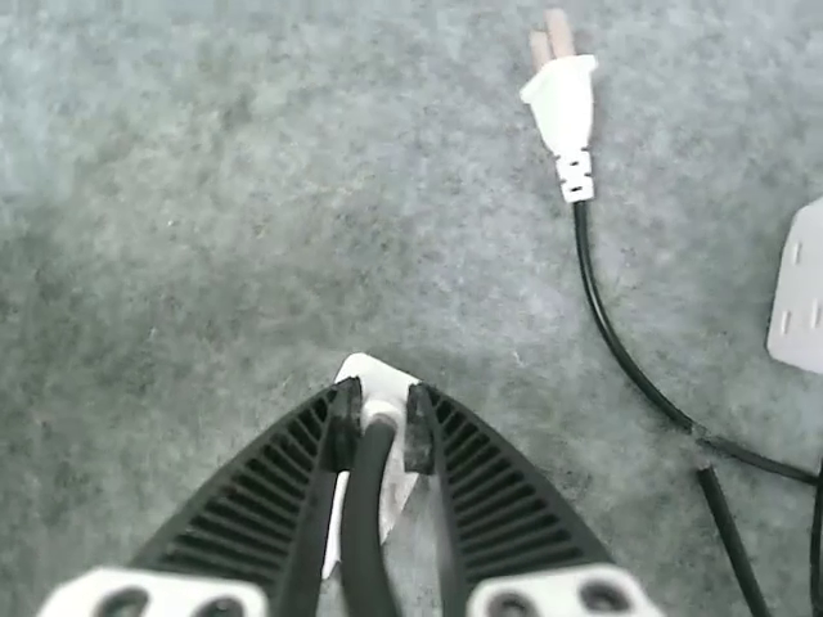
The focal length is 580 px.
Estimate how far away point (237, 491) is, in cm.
9.4
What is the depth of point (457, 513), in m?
0.093
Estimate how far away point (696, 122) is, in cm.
17.8
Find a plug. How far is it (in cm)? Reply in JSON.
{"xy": [562, 113], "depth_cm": 16.6}
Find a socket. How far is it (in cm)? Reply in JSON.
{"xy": [800, 289], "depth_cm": 15.7}
